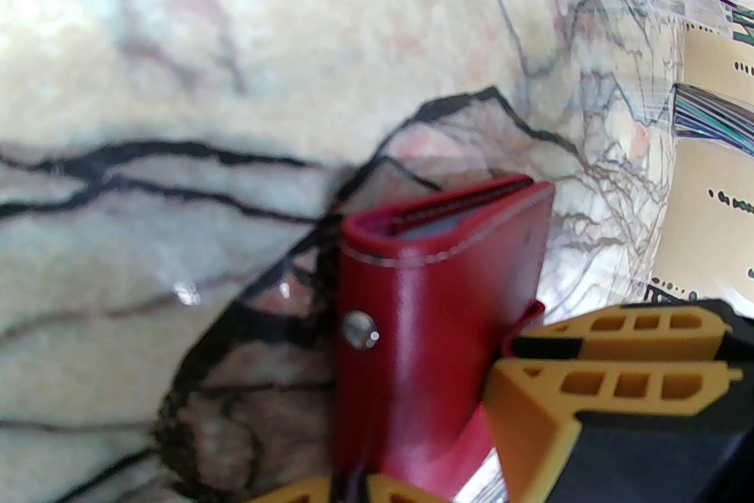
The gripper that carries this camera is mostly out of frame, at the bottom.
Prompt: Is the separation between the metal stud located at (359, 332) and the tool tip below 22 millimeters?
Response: no

